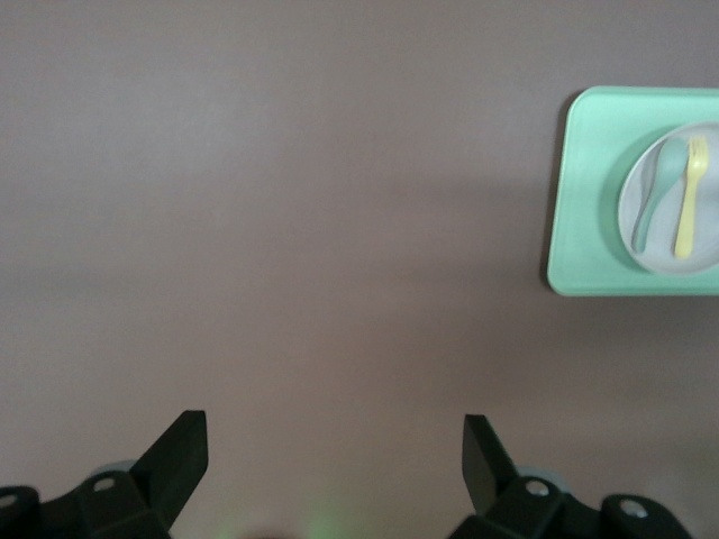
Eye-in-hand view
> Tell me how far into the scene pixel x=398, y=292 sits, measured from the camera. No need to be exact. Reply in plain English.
The estimated depth of pixel x=398, y=292 from the camera is 59 cm.
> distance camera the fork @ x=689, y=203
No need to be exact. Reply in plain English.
From where the picture was taken, the fork @ x=689, y=203 is about 57 cm away.
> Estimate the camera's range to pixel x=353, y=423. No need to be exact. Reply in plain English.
The scene depth at pixel x=353, y=423 is 64 cm.
